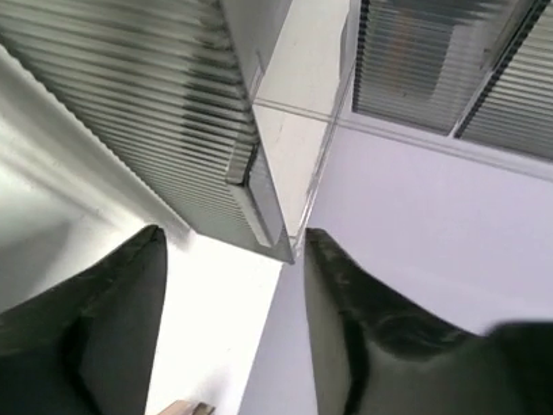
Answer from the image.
As far as I can tell, the spot at (100, 86) is 105 mm from the camera.
The spot at (343, 227) has a depth from the camera of 736 mm.
Relative to the camera, the spot at (168, 239) sits at a depth of 229 mm.
As far as I can tell, the spot at (533, 139) is 234 mm from the camera.
Of the spot at (373, 91) and the spot at (332, 186), the camera is closer to the spot at (373, 91).
The camera is separated from the spot at (22, 179) by 120 mm.
The real-world distance between the spot at (168, 239) and the spot at (22, 179) is approximately 112 mm.
